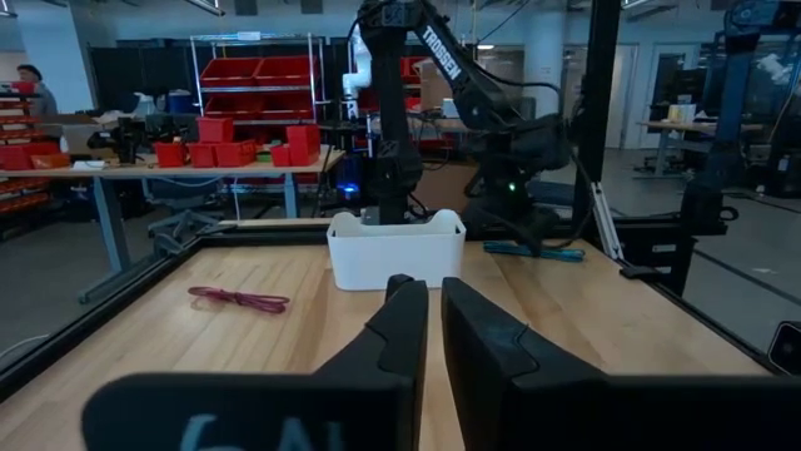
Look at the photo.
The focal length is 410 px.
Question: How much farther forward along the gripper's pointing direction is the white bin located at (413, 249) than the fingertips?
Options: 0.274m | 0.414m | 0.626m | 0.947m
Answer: 0.414m

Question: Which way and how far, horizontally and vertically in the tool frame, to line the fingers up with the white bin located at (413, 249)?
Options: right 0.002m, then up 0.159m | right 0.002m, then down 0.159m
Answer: right 0.002m, then down 0.159m

